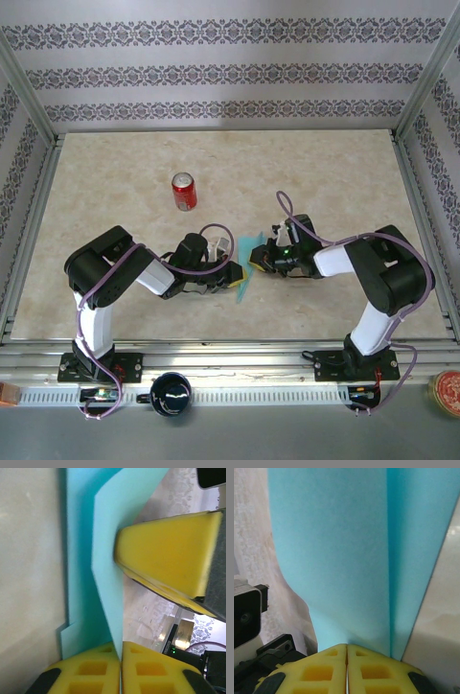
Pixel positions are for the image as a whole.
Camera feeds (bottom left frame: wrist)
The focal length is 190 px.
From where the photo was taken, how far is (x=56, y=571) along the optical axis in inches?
2.39

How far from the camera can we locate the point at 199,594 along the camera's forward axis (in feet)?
0.231

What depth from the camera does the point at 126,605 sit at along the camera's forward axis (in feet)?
0.405

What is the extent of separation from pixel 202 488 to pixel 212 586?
9.2cm

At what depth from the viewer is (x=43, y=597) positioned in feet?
0.191

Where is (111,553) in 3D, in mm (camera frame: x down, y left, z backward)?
(-12, 0, -78)

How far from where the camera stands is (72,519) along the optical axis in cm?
5.9

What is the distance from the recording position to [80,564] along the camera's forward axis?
67mm

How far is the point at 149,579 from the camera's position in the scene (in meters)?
0.080

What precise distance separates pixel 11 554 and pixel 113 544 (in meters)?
0.042

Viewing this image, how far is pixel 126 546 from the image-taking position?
0.254ft

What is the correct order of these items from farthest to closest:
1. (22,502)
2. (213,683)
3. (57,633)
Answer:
(213,683) → (57,633) → (22,502)

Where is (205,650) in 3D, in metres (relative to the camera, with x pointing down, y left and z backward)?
(0.138, -0.183, -0.356)

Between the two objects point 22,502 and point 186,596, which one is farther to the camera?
point 186,596

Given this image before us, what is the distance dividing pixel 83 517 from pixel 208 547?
0.046 m

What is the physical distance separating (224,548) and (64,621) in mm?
68

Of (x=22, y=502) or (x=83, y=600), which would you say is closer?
(x=22, y=502)
